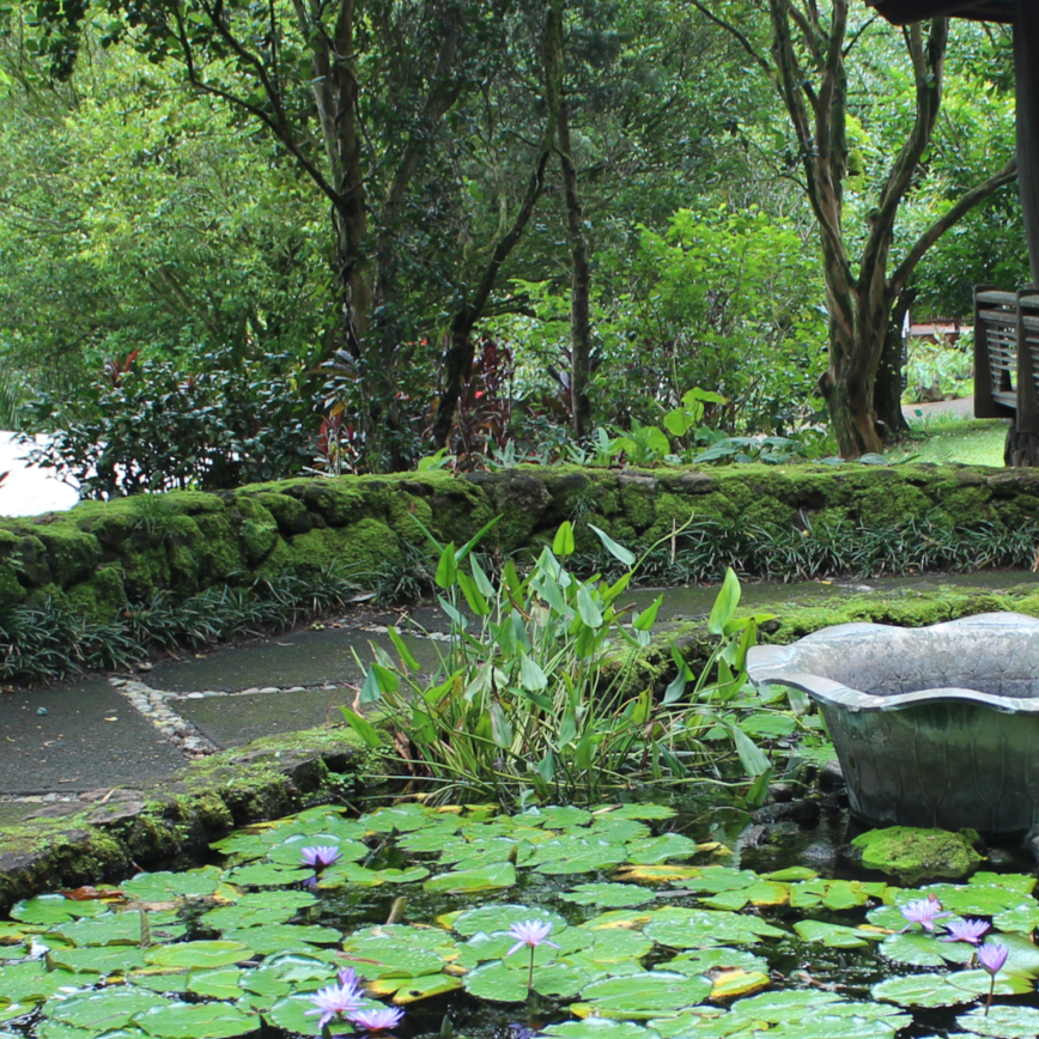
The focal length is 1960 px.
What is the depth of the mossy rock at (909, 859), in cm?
427.7
